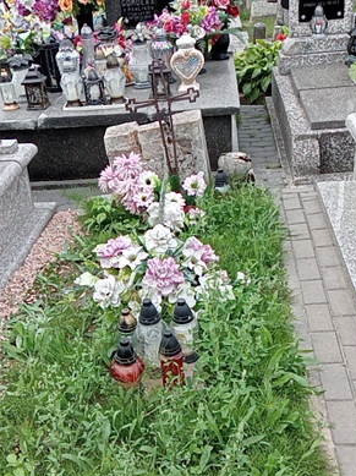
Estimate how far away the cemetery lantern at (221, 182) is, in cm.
353.6
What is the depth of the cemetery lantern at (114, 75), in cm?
397.0
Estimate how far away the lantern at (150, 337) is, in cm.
209.2
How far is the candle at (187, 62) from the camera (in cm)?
410.8
